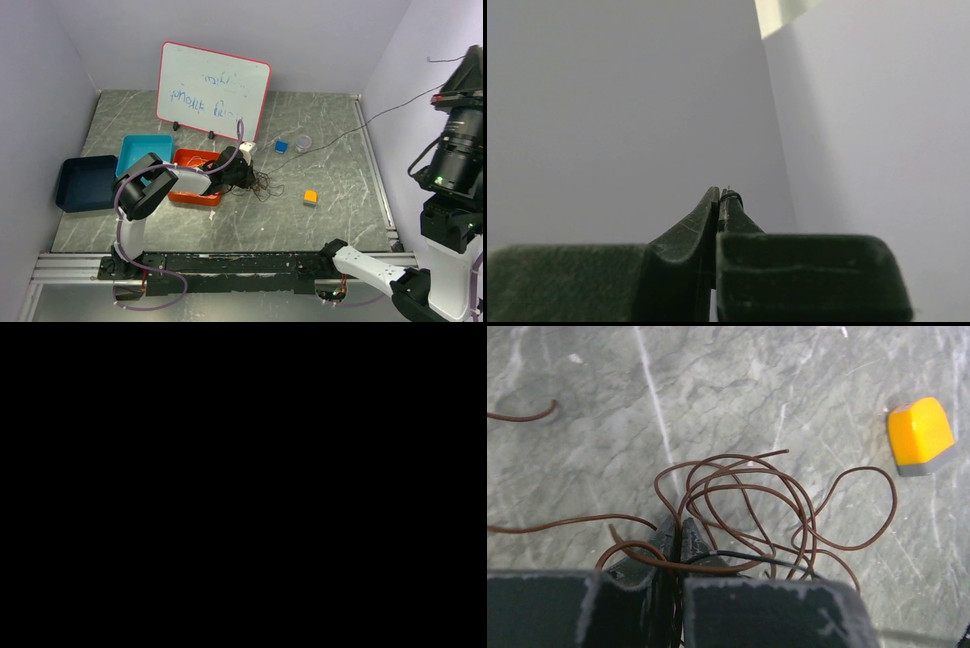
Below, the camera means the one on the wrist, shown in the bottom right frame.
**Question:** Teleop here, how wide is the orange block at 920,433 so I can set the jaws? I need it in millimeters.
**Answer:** About 45 mm.

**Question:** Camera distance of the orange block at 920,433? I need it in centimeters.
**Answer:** About 20.6 cm.

